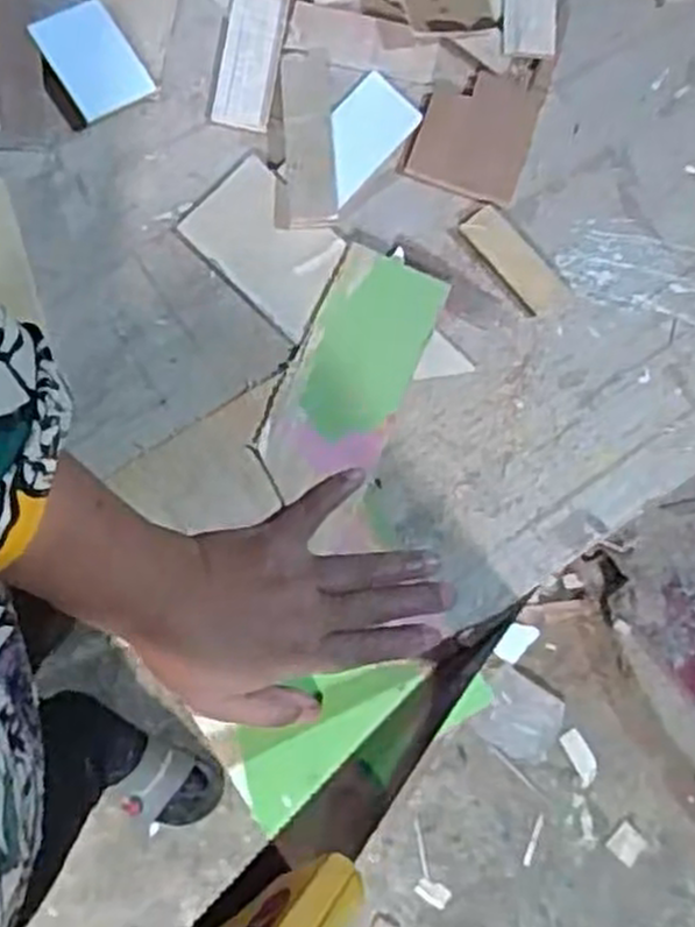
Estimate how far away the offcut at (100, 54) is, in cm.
52.0
